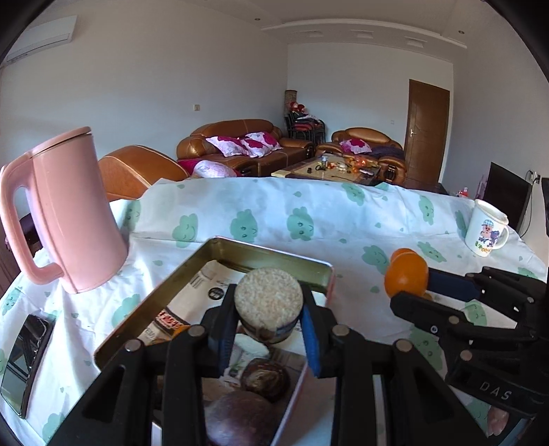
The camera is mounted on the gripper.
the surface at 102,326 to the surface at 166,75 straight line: 8.9 ft
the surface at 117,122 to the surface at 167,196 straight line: 6.9 ft
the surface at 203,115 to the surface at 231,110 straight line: 1.9 ft
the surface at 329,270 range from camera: 0.7 ft
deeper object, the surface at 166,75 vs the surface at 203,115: the surface at 203,115
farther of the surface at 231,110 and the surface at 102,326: the surface at 231,110
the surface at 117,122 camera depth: 5.1 ft
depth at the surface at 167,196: 1.1 ft
